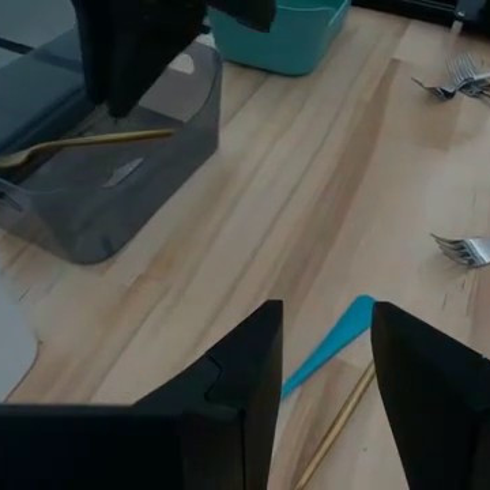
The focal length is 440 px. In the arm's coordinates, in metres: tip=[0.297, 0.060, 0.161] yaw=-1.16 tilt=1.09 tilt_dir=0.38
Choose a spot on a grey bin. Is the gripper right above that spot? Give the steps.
Grey bin: at (150, 191)
Spot straight below the gripper: below the picture
Gap right in the picture ≈ -0.112 m
Gap up in the picture ≈ 0.198 m
Picture right, in the arm's axes = (cos(yaw), sin(yaw)) = (cos(-1.16), sin(-1.16)) = (0.399, -0.917)
Picture up, in the arm's axes = (-sin(yaw), cos(yaw)) = (0.917, 0.399)
Move = gap right × picture right + gap up × picture up = -0.112 × (0.399, -0.917) + 0.198 × (0.917, 0.399) = (0.137, 0.182) m
Goal = tip + move = (0.297, 0.060) + (0.137, 0.182) = (0.434, 0.242) m
Length of the move = √(0.137² + 0.182²) = 0.228 m
Lined up (within 0.02 m)? 0.228 ≥ 0.02, so no
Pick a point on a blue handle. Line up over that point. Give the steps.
Blue handle: at (324, 346)
Spot straight below the gripper: below the picture
Gap right in the picture ≈ 0.018 m
Gap up in the picture ≈ 0.088 m
Picture right, in the arm's axes = (cos(yaw), sin(yaw)) = (cos(-1.16), sin(-1.16)) = (0.399, -0.917)
Picture up, in the arm's axes = (-sin(yaw), cos(yaw)) = (0.917, 0.399)
Move = gap right × picture right + gap up × picture up = 0.018 × (0.399, -0.917) + 0.088 × (0.917, 0.399) = (0.088, 0.019) m
Goal = tip + move = (0.297, 0.060) + (0.088, 0.019) = (0.385, 0.079) m
Length of the move = √(0.088² + 0.019²) = 0.090 m
Lined up before the move (within 0.02 m)? 0.090 ≥ 0.02, so no
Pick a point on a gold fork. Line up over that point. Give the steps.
Gold fork: at (60, 144)
Spot straight below the gripper: below the picture
Gap right in the picture ≈ -0.183 m
Gap up in the picture ≈ 0.225 m
Picture right, in the arm's axes = (cos(yaw), sin(yaw)) = (cos(-1.16), sin(-1.16)) = (0.399, -0.917)
Picture up, in the arm's axes = (-sin(yaw), cos(yaw)) = (0.917, 0.399)
Move = gap right × picture right + gap up × picture up = -0.183 × (0.399, -0.917) + 0.225 × (0.917, 0.399) = (0.133, 0.258) m
Goal = tip + move = (0.297, 0.060) + (0.133, 0.258) = (0.430, 0.318) m
Length of the move = √(0.133² + 0.258²) = 0.290 m
Lined up before the move (within 0.02 m)? 0.290 ≥ 0.02, so no
